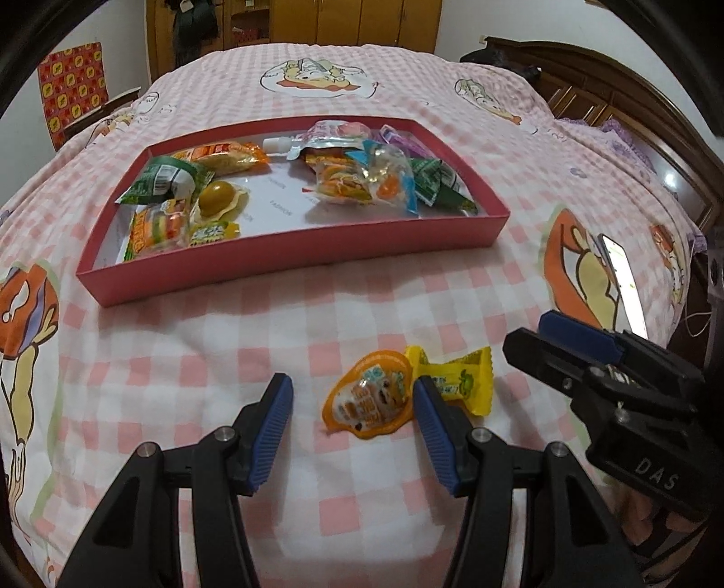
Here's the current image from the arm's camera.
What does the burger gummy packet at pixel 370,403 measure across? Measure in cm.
3.4
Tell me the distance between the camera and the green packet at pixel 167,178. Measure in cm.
14.4
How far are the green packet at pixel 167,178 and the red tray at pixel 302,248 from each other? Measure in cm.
11.9
